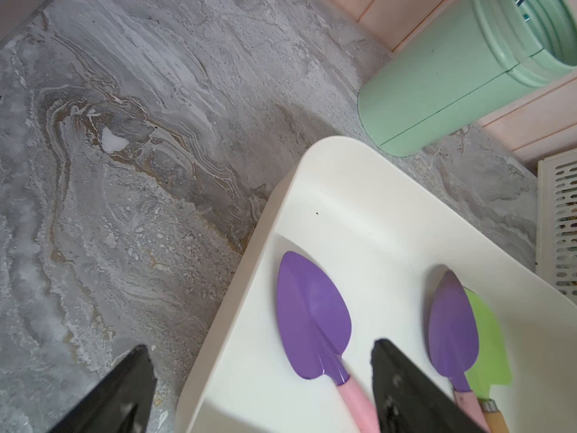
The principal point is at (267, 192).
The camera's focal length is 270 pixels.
(1) Give the 3D coordinates of the pink handle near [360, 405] relative to the camera origin, in cm, with the axis convention x right, y down, z forward.
Solution: (8.1, 15.9, 22.0)
(2) Relative to the gripper's fingertips, what are the x, y and z of the shovel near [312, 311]? Camera axes x right, y down, z forward; units cm.
Solution: (4.2, 3.7, 12.9)
